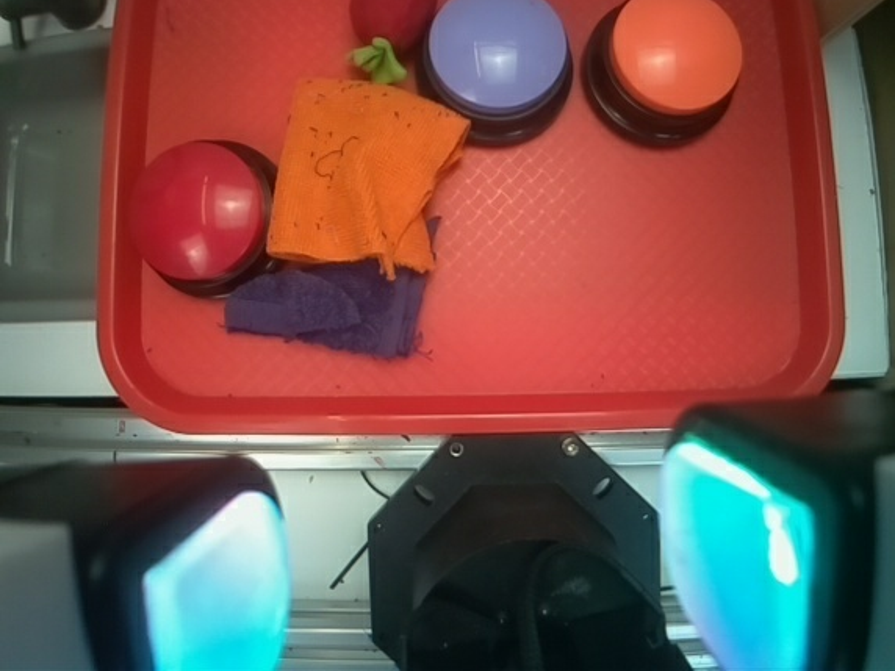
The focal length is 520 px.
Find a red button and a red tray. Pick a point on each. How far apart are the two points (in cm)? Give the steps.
Red button: at (197, 211), depth ≈ 24.8 cm
Red tray: at (657, 327), depth ≈ 28.0 cm
Offset in the image plane ≈ 24.2 cm
Depth offset = 28.0 - 24.8 = 3.2 cm
Straight-line distance = √(offset in the image plane² + depth offset²) = √(24.2² + 3.2²) = 24.4 cm
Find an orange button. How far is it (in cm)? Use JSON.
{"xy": [673, 57], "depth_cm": 25.1}
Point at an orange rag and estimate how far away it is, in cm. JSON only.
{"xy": [357, 175], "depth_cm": 23.6}
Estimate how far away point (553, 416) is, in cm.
26.4
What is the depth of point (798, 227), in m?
0.283
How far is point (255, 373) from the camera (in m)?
0.277
